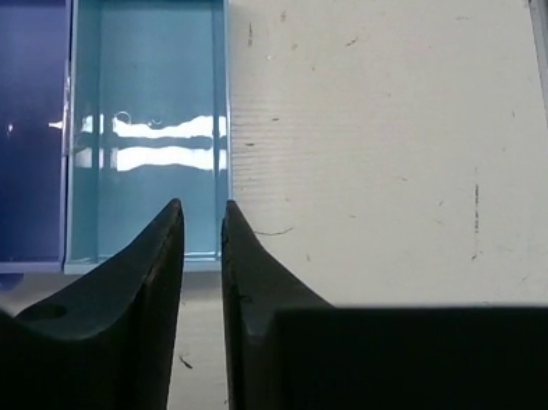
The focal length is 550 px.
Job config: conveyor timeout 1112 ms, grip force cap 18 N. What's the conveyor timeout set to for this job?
The conveyor timeout is 1112 ms.

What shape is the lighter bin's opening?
It's rectangular.

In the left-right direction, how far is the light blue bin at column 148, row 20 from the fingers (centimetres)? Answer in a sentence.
The horizontal offset in the image from the tool tip to the light blue bin at column 148, row 20 is 4.1 cm to the left.

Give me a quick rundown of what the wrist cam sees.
Two bins sit side by side at the left, one dark blue and one light blue, and the light blue one looks empty apart from bright reflections. The rest is a scuffed off-white surface with nothing set on it. Black gripper fingers cover the bottom of the view.

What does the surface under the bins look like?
It's a flat off-white surface with dark scuffs and scratches.

